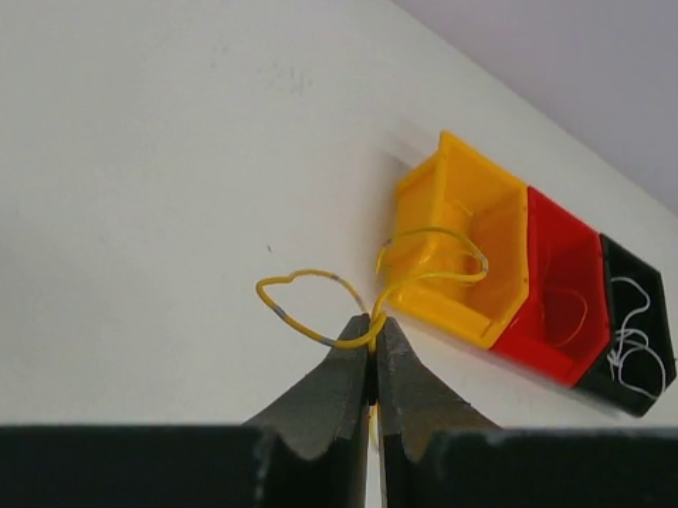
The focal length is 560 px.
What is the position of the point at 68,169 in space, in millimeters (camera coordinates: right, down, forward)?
(-198, -62, 422)

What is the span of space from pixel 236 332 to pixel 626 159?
2.425ft

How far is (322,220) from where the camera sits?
20.64 inches

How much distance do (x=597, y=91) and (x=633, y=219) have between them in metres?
0.21

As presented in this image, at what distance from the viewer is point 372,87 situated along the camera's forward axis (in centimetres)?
64.3

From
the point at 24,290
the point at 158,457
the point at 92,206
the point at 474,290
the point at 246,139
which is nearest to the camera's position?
the point at 158,457

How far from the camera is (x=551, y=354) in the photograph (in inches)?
21.55

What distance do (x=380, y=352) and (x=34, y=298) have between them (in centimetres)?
33.0

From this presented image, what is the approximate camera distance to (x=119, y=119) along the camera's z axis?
18.14 inches

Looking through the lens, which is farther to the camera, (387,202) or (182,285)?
(387,202)

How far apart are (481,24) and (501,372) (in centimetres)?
46.4

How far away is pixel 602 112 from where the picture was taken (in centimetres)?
81.3

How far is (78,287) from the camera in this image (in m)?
0.39

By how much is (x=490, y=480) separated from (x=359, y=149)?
1.875ft

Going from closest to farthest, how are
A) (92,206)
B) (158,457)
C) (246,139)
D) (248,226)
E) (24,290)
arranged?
(158,457), (24,290), (92,206), (248,226), (246,139)

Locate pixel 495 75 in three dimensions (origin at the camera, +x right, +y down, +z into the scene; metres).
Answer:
(0.228, -0.259, 0.798)

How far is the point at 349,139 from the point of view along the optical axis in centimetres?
58.7

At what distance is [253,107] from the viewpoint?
1.767 feet

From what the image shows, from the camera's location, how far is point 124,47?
492mm

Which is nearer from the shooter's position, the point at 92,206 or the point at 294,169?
the point at 92,206

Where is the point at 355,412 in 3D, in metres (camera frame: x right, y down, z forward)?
(0.003, 0.025, 0.088)

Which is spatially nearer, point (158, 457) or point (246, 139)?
point (158, 457)

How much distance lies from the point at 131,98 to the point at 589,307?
0.49 metres
